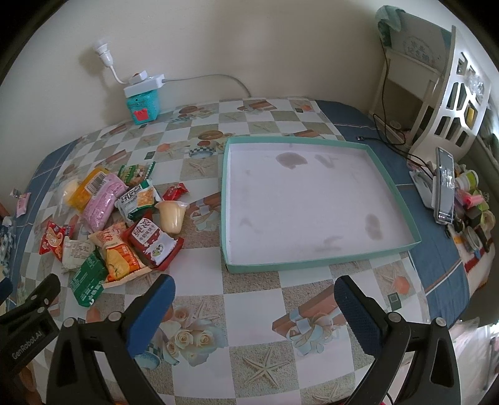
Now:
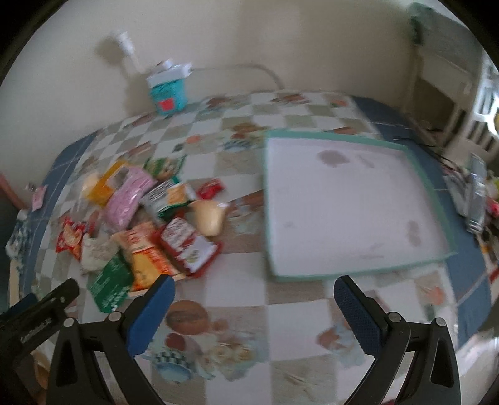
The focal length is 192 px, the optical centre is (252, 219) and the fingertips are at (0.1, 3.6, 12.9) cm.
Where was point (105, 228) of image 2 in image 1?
[83, 231]
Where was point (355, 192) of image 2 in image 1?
[312, 190]
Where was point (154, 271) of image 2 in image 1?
[124, 264]
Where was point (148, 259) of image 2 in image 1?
[119, 253]
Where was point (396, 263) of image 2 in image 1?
[354, 255]
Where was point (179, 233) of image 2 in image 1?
[146, 230]
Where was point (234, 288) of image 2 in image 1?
[194, 279]
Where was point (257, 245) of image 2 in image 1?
[215, 241]
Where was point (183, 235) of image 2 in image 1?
[149, 233]
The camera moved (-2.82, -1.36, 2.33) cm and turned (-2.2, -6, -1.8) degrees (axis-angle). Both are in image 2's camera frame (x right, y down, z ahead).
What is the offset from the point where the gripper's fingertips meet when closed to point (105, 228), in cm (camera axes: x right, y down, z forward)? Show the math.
Same point in image 1: (83, 231)
Lens distortion: too large to triangulate
Estimated depth ~ 24.5 cm
Right of the camera ~ -24.1 cm
Down from the camera ~ 1.5 cm
Offset = (right, down, depth) - fingertips = (-24.1, 1.5, 24.5) - (0.1, 3.6, 12.9) = (-24.2, -2.1, 11.6) cm
Between the fingers? no
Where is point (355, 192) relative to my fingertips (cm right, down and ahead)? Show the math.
Same point in image 1: (312, 190)
Lens distortion: too large to triangulate
Estimated depth ~ 25.2 cm
Right of the camera ~ 15.1 cm
Down from the camera ~ -3.9 cm
Offset = (right, down, depth) - fingertips = (15.1, -3.9, 25.2) - (0.1, 3.6, 12.9) = (15.0, -7.5, 12.3) cm
Between the fingers? no
